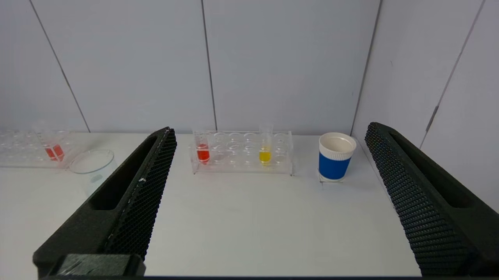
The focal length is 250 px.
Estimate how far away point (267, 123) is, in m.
0.732
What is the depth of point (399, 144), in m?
0.106
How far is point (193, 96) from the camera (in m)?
0.697
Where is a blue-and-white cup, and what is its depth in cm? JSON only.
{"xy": [337, 143], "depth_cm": 55.3}
